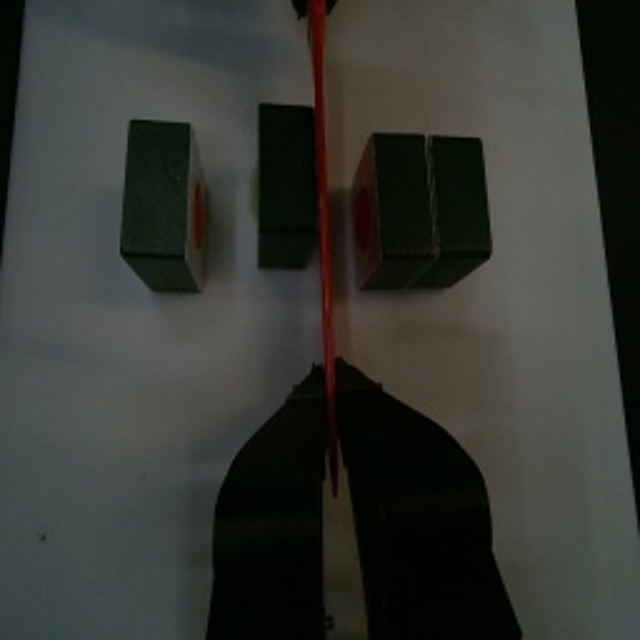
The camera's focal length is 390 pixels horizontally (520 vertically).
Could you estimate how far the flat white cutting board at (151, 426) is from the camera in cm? Roughly 13.5 centimetres from the viewpoint.
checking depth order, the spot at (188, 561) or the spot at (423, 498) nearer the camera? The spot at (423, 498), it seems.
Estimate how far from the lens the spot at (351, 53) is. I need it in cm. The depth is 15.9 centimetres.
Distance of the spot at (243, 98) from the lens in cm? 15.1 centimetres from the camera.
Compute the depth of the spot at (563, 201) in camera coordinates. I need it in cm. 16.6 centimetres from the camera.
